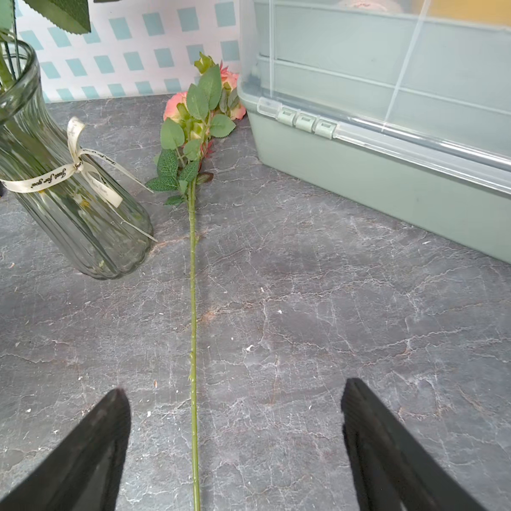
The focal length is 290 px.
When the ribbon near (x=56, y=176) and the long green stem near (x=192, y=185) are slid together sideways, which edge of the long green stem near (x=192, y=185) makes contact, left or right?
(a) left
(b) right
(a) left
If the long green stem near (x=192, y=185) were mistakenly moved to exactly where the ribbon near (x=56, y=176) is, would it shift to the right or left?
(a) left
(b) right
(a) left
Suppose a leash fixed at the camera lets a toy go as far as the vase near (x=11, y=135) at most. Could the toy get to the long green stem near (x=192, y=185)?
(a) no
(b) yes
(a) no
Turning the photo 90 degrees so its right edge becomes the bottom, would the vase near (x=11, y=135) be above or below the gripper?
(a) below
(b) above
(b) above
